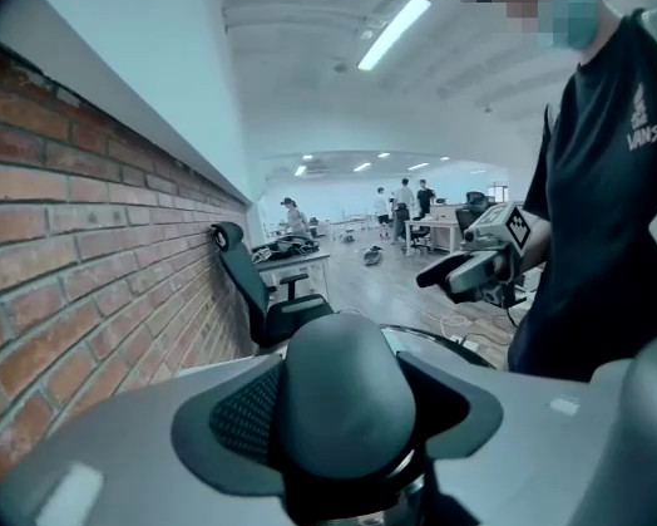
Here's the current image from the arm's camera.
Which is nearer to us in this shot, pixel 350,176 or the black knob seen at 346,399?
black knob seen at 346,399
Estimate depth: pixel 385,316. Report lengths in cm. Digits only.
208.1
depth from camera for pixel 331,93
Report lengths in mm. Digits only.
2375
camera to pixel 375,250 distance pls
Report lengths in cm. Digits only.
398.1
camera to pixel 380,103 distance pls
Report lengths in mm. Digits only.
2557
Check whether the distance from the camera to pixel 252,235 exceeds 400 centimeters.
No.
